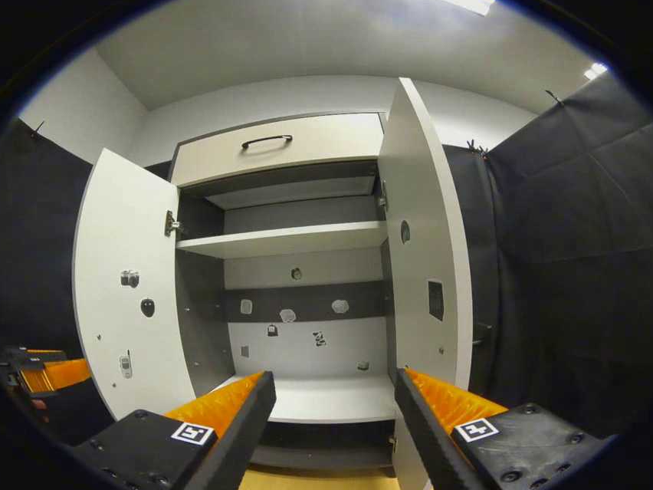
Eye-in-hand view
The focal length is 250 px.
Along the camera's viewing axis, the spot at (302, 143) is 22.4 centimetres out.
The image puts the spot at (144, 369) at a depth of 13.4 centimetres.
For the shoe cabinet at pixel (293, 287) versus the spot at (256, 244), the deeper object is the shoe cabinet at pixel (293, 287).
